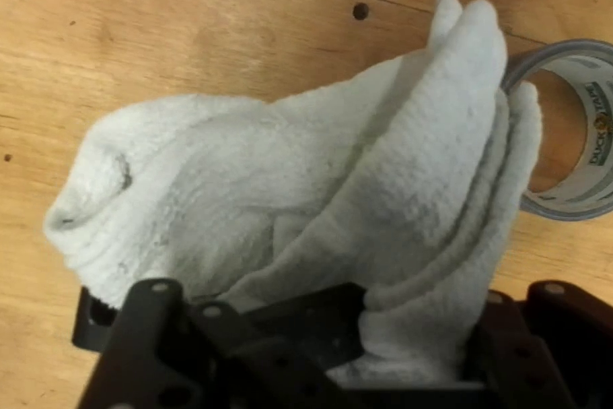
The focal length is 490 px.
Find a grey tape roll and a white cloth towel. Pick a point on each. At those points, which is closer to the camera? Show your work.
Grey tape roll: pixel (609, 79), depth ≈ 26.4 cm
White cloth towel: pixel (385, 226), depth ≈ 14.0 cm
Depths: 14.0 < 26.4
Closer to the camera: white cloth towel
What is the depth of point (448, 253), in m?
0.135
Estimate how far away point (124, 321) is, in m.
0.116
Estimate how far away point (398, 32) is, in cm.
28.9
